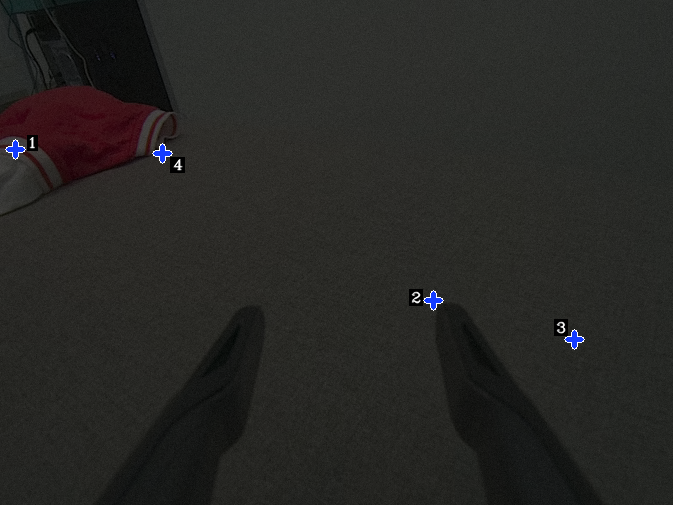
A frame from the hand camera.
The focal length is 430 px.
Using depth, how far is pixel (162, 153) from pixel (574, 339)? 0.365 m.
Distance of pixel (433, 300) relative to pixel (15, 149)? 0.329 m.
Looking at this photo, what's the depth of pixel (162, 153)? 0.394 m.
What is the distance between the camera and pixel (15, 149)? 0.321 m.
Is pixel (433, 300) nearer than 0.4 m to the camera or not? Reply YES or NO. YES.
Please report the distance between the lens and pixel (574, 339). 0.154 m.
